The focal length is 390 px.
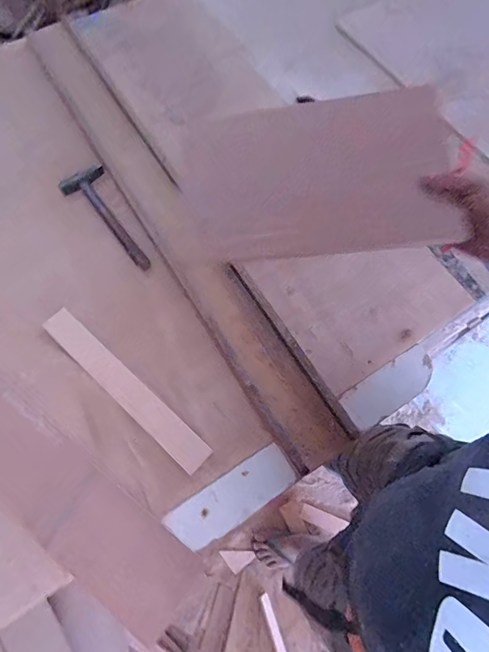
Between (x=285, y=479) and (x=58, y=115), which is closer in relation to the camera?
(x=285, y=479)

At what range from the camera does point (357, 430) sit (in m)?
0.627

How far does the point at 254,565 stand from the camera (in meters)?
1.227

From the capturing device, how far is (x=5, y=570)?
56.5 cm

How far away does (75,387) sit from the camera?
26.06 inches

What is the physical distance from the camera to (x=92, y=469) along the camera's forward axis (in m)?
0.623

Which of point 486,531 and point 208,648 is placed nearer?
point 486,531

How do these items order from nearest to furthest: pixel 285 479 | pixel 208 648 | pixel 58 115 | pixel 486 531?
pixel 486 531, pixel 285 479, pixel 58 115, pixel 208 648

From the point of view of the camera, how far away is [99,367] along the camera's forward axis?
675 mm

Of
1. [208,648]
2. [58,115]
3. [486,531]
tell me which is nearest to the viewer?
[486,531]

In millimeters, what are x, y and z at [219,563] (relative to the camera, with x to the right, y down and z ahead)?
(-78, 756, 1228)

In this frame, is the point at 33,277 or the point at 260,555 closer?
the point at 33,277

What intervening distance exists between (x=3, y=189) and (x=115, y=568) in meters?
0.784

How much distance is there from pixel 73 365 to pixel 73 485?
0.646 feet

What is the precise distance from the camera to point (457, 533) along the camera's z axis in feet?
0.867

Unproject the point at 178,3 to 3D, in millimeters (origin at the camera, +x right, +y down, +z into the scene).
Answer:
(-172, -838, 1001)

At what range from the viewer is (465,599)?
0.792 feet

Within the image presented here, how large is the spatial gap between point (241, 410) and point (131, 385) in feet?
0.643

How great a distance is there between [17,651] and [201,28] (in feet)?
5.684

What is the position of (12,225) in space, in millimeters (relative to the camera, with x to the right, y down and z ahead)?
(-483, -209, 803)

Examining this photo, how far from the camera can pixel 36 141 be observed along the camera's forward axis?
2.840 feet

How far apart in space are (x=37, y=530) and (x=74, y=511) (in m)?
0.059

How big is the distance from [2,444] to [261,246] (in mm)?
543
